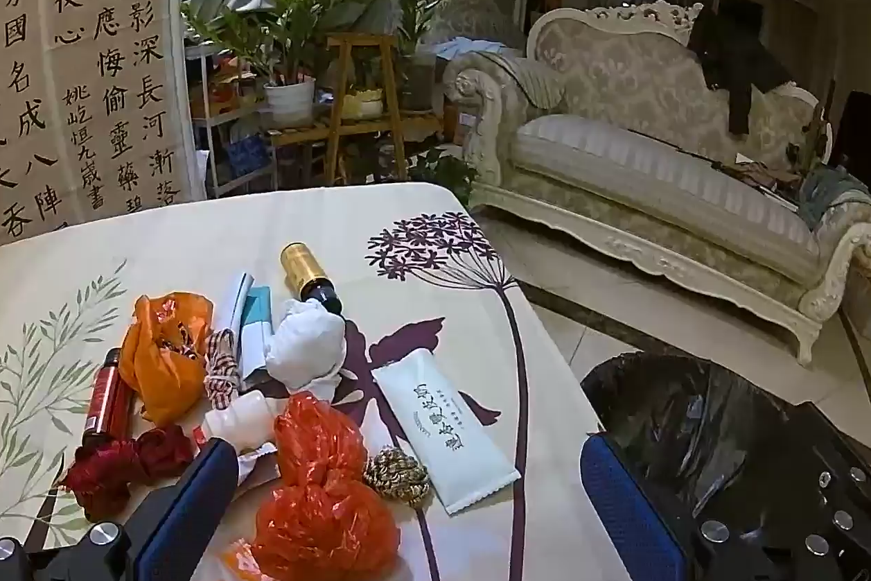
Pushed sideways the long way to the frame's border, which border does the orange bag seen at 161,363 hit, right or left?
right
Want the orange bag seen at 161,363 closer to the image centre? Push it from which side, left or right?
left
